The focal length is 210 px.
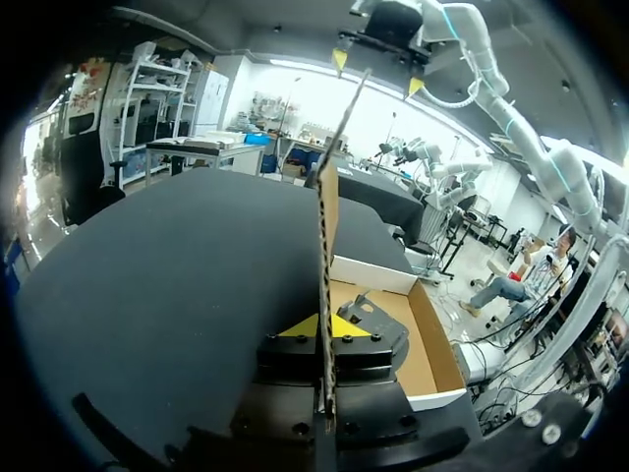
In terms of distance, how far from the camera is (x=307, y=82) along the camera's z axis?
11.525 ft

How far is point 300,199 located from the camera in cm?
59.0

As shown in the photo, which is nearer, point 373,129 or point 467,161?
point 467,161

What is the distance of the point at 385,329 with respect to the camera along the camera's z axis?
9.12 inches

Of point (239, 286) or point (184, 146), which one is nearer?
point (239, 286)

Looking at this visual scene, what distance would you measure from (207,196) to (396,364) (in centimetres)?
51.6

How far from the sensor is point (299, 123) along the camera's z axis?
3976 millimetres

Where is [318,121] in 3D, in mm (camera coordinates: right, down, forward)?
(-102, -2647, 3951)

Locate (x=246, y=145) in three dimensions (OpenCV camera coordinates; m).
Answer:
(-0.674, -0.855, 1.571)

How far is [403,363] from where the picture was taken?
0.669 ft

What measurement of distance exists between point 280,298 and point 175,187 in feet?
1.493

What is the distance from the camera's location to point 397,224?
1.239m

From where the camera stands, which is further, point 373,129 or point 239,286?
point 373,129

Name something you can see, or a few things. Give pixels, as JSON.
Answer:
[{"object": "lid", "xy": [329, 197]}]

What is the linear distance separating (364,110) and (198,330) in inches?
187.30

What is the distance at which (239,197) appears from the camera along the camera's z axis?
490 mm

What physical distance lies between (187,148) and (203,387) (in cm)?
148.5

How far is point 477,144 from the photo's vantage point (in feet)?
11.703
